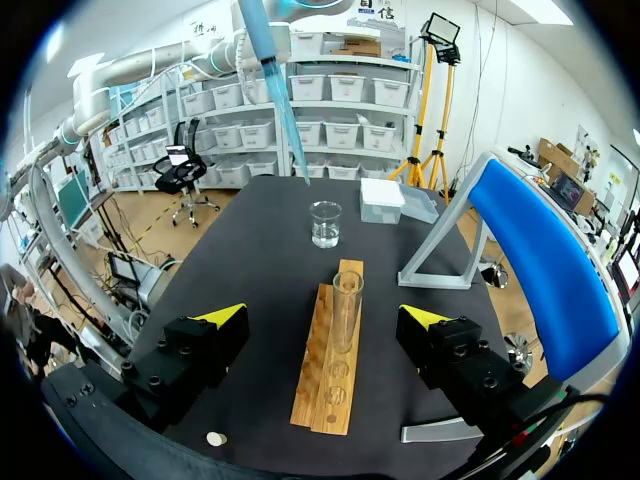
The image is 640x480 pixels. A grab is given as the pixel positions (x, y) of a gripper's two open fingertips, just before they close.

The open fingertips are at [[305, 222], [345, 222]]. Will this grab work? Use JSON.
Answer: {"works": true}

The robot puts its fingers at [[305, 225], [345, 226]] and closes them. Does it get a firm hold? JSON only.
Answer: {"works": true}

